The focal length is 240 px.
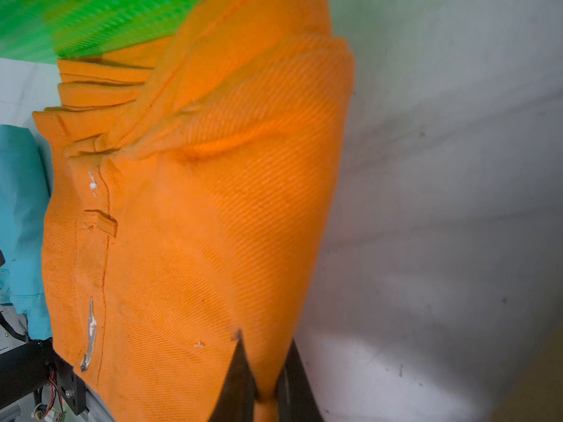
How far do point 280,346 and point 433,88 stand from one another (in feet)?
0.333

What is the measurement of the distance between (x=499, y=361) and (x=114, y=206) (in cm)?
21.7

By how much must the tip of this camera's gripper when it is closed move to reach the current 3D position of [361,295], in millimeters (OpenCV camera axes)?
(42, -14, 18)

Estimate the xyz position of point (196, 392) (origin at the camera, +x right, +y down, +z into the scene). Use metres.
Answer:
(-0.048, 0.094, 0.129)

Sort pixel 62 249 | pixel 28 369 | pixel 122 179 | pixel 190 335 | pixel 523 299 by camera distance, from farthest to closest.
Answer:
pixel 28 369 → pixel 62 249 → pixel 122 179 → pixel 190 335 → pixel 523 299

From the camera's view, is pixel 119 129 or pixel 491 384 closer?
pixel 491 384

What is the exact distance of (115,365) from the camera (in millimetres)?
175

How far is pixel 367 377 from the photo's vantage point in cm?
11.6

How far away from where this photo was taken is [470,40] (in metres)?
0.085

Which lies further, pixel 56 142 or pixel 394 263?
pixel 56 142

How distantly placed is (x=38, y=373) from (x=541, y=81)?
520 mm

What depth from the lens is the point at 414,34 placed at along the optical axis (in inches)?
3.60

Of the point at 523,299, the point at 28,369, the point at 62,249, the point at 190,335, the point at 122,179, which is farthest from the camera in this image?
the point at 28,369

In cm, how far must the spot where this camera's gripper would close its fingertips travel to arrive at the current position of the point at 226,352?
3.6

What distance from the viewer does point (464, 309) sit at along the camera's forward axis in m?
0.095

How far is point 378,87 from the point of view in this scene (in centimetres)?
9.9

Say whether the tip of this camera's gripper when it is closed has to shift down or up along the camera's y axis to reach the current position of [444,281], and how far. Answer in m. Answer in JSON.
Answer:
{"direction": "up", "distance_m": 0.025}

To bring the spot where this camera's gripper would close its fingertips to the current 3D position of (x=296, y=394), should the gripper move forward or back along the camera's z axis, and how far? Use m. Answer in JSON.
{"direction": "back", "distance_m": 0.029}

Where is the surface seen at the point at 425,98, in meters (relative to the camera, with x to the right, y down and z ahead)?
(0.054, -0.039, 0.092)

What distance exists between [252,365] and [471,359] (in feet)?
0.280

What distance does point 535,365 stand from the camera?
8.7 centimetres

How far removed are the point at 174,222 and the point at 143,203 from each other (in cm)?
3.7

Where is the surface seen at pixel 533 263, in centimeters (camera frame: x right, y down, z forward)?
(8.4, 1.7, 8.4)

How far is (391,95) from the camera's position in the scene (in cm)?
9.7

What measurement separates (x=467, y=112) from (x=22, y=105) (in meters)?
0.502

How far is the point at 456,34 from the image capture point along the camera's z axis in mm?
86

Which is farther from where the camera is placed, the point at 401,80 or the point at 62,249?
the point at 62,249
